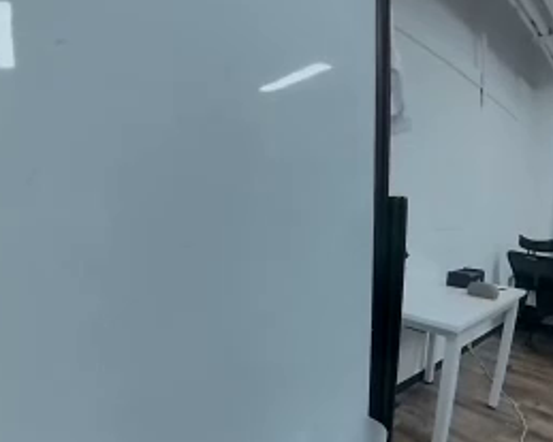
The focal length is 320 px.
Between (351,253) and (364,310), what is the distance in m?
0.065

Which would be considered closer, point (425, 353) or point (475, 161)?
point (425, 353)

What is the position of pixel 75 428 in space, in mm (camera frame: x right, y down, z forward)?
(-133, 117, 164)

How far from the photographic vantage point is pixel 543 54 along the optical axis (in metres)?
2.753

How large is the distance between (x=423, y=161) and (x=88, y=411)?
6.467ft

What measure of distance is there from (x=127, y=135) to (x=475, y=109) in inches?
101.79

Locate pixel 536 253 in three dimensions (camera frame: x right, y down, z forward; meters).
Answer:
(2.222, 0.137, 2.257)

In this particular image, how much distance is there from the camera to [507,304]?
129.9 centimetres

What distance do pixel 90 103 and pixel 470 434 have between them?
6.365 ft

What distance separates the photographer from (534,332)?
2.470m

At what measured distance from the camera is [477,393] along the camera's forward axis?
1.608 m

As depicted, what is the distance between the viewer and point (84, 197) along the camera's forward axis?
182mm

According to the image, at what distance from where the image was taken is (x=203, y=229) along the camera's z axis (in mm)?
221

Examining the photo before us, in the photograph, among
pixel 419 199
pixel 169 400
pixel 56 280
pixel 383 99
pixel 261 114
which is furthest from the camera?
pixel 419 199

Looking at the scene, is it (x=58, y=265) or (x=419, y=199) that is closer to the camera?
(x=58, y=265)

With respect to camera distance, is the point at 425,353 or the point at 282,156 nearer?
the point at 282,156

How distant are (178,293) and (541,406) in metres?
2.302

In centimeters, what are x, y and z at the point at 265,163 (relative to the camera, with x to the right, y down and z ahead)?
(-0.8, -4.2, 24.8)

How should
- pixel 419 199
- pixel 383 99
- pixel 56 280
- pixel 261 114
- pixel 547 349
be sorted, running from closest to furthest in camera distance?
pixel 56 280, pixel 261 114, pixel 383 99, pixel 419 199, pixel 547 349

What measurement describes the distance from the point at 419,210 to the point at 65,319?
6.195 ft

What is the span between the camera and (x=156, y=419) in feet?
0.633

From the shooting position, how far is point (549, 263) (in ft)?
6.863

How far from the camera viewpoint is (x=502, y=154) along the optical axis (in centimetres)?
238.8
